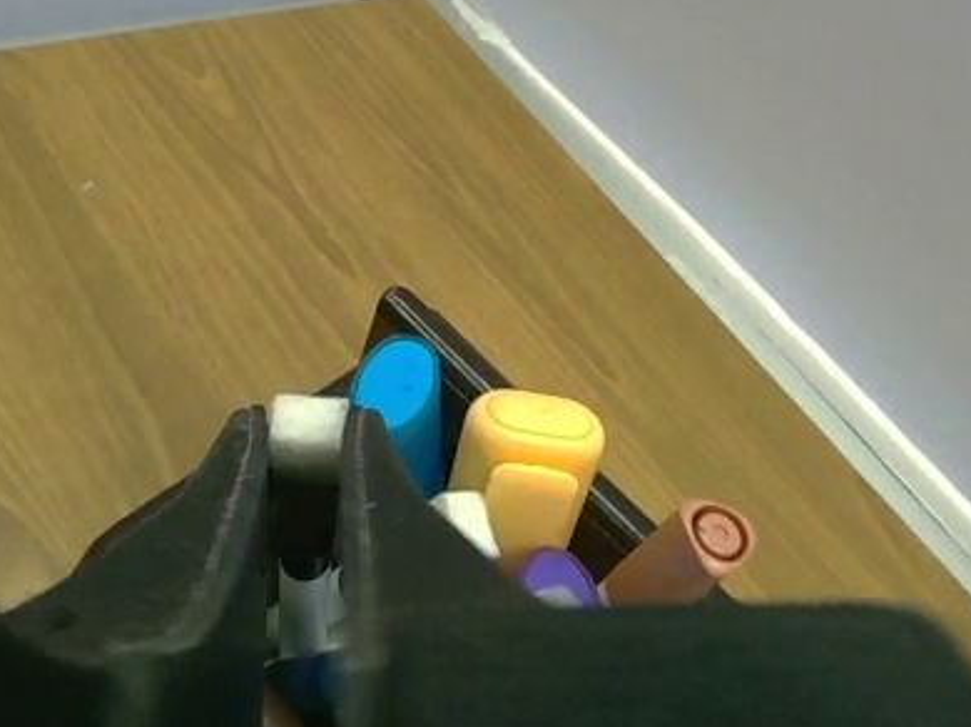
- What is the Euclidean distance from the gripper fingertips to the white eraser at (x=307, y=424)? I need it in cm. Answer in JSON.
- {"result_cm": 1.5}
